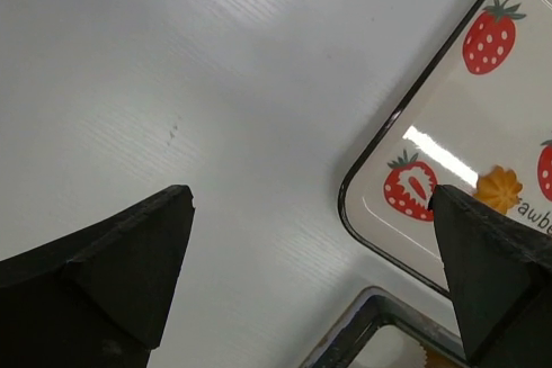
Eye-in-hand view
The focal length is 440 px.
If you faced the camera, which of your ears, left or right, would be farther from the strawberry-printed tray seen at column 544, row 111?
Right.
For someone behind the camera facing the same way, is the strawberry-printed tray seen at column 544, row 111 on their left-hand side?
No.
